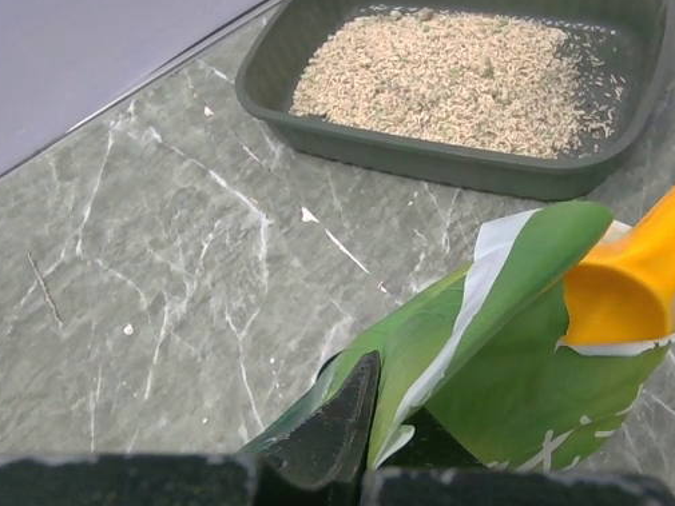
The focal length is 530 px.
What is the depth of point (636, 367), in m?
0.181
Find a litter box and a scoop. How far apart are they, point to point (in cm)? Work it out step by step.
Litter box: pixel (623, 22), depth ≈ 48.9 cm
Scoop: pixel (623, 289), depth ≈ 18.2 cm
Difference in the image plane ≈ 29.3 cm
Depth difference = 48.9 - 18.2 = 30.7 cm
Distance = √(difference in the image plane² + depth difference²) = √(29.3² + 30.7²) = 42.4 cm
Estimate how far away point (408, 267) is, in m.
0.418
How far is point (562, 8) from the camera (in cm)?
50.9
